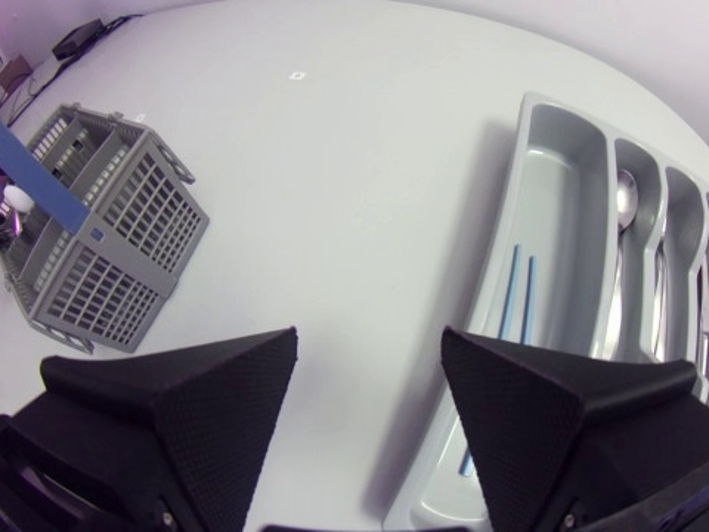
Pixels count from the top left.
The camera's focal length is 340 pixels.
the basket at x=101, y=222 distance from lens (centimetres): 16.1
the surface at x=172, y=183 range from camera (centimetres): 21.2
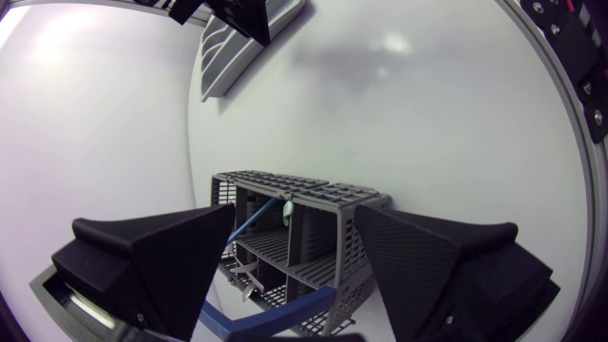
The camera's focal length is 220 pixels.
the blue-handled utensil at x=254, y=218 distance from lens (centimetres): 26.3
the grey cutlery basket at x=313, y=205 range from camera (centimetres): 16.0
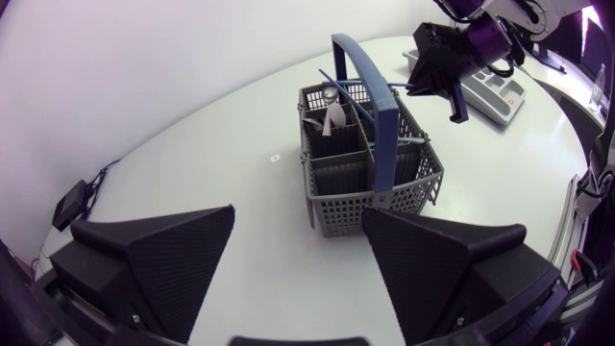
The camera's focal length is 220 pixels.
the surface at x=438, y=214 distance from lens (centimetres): 27.3
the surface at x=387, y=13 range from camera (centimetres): 75.7
